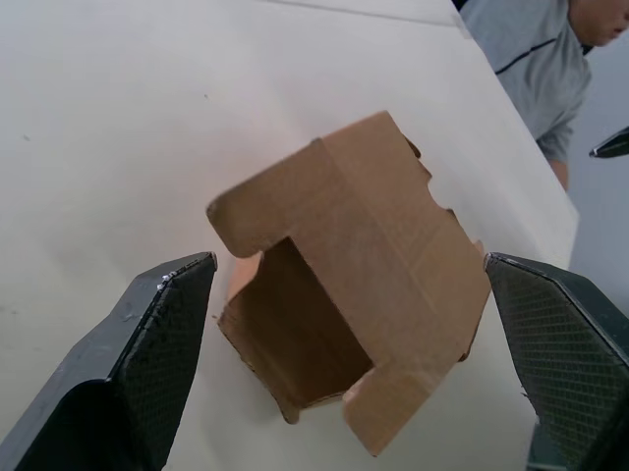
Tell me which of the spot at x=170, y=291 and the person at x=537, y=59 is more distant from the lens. person at x=537, y=59
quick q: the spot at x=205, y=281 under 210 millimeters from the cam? Yes
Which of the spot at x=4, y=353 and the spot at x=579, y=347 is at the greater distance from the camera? spot at x=4, y=353
